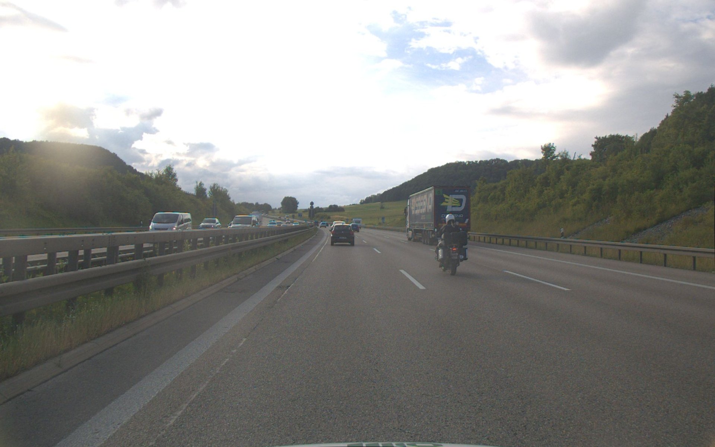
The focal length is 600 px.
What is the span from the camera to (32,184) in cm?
5525

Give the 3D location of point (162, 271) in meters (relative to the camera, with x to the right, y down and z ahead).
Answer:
(-3.65, 0.89, 10.91)

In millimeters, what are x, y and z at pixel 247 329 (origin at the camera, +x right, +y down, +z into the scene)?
(-1664, 1505, 8671)

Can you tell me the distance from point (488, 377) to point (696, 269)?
57.6 feet

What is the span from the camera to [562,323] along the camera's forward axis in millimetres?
9454

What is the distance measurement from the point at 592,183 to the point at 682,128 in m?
9.89

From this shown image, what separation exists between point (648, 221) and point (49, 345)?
124 ft

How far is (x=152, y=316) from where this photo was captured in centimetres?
909

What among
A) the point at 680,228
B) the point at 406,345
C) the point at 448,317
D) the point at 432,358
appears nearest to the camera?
the point at 432,358

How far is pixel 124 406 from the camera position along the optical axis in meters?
5.03

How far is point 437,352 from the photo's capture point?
7.20m

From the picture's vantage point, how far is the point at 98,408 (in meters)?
5.00

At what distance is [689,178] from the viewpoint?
132ft

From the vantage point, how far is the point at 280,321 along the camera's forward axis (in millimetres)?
9581

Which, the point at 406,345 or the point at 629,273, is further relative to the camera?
the point at 629,273

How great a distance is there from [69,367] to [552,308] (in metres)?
8.03

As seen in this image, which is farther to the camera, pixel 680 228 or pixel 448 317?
pixel 680 228

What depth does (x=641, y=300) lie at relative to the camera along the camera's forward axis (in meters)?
12.2

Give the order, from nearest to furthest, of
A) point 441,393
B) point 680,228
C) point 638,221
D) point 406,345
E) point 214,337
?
1. point 441,393
2. point 406,345
3. point 214,337
4. point 680,228
5. point 638,221

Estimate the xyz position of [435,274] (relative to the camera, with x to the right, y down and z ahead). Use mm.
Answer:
(2177, 1580, 18154)

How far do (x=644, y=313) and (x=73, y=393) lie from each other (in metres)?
9.01

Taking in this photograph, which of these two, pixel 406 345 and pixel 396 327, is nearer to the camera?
pixel 406 345

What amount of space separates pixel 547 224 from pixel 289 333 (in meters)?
48.2
